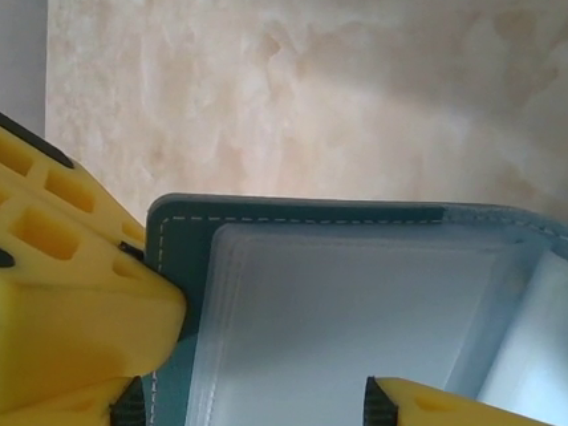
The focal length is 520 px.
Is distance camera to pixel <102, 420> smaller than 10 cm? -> Yes.
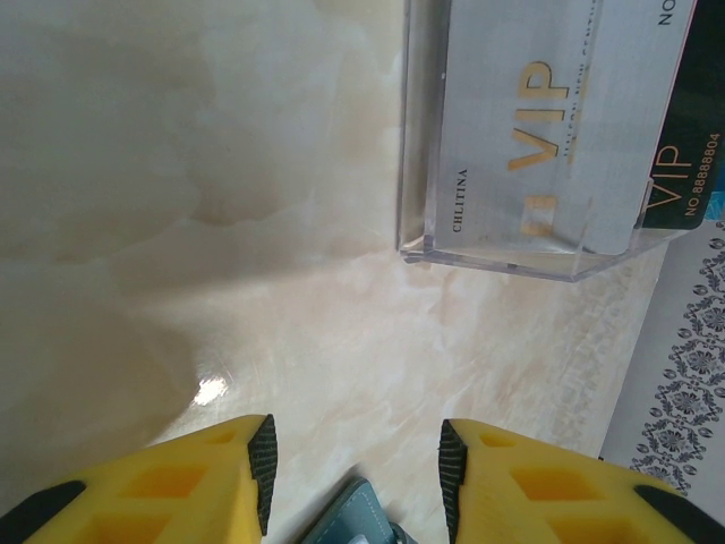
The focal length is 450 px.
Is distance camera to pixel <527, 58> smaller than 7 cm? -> No.
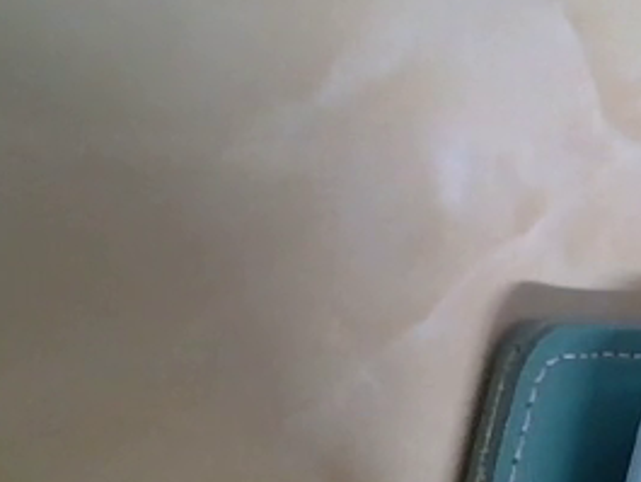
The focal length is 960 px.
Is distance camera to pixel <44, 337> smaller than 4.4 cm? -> No.
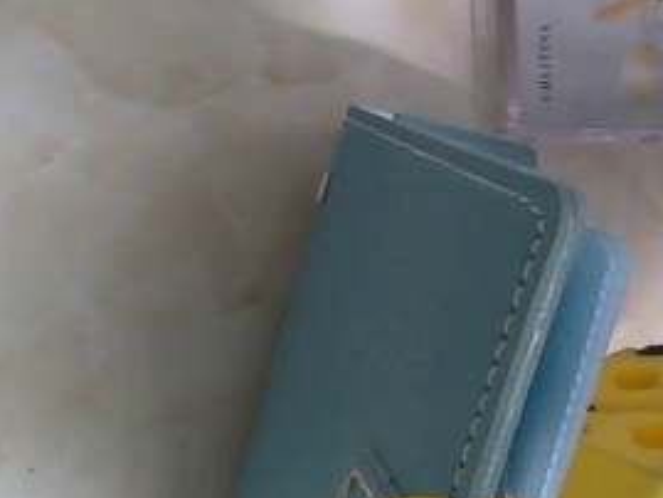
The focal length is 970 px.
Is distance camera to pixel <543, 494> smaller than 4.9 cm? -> No.
